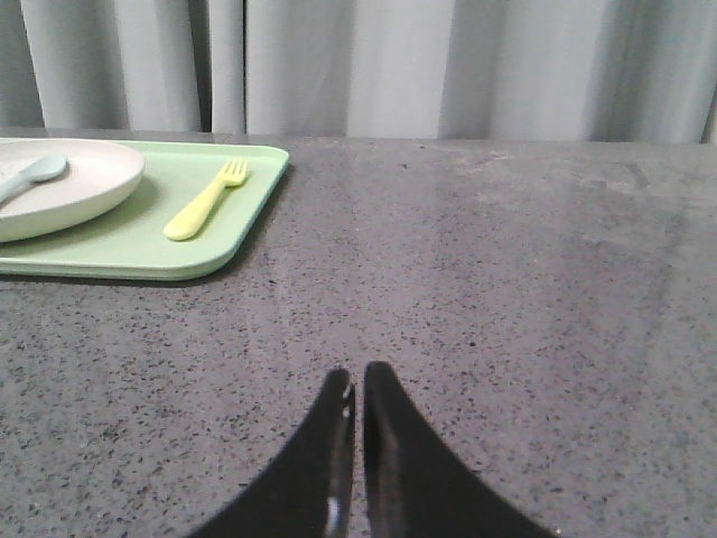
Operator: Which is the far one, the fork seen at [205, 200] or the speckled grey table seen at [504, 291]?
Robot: Probably the fork.
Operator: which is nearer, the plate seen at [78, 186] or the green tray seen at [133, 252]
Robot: The green tray sits closer.
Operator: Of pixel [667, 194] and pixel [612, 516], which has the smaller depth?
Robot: Pixel [612, 516] is closest.
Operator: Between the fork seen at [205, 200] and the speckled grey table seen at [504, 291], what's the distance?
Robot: Estimated: 9.3 in.
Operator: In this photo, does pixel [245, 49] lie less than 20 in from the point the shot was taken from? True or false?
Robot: False
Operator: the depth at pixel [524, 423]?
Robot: Looks like 9.0 in.
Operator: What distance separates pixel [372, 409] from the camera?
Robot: It's about 3.6 in away.
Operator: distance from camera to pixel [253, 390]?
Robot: Somewhere near 9.7 in.
